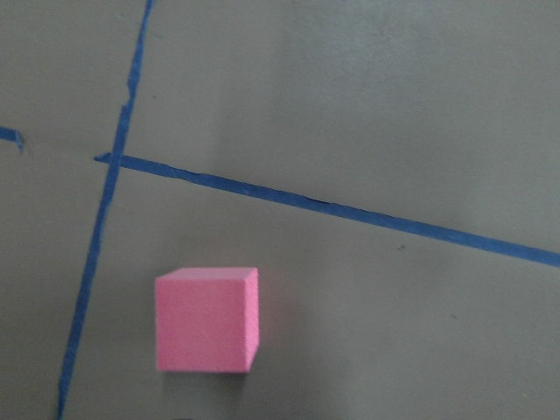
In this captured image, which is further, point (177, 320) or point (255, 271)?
point (255, 271)

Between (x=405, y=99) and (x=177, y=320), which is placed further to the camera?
(x=405, y=99)

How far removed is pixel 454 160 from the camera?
0.317 metres

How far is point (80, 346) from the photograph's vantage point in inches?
13.13

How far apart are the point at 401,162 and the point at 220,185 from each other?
0.479 feet

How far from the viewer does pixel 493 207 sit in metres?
0.314

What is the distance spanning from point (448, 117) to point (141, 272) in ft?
0.906

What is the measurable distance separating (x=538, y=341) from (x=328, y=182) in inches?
7.97

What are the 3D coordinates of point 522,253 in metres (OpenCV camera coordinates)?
(0.187, 0.035, 0.312)

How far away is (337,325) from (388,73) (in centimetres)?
20.4

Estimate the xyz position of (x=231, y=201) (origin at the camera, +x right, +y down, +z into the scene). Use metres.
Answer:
(-0.040, -0.006, 0.328)

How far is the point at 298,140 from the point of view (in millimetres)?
326

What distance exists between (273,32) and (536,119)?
21.9cm

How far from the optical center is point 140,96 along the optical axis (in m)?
0.336

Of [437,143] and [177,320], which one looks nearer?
[177,320]

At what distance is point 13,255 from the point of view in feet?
1.115

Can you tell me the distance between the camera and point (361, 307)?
1.047 feet

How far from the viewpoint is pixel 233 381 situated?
32.4 cm

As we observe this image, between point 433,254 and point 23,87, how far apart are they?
1.205ft

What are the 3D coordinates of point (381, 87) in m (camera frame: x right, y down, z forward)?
(0.080, -0.096, 0.322)

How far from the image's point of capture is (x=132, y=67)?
0.337 meters
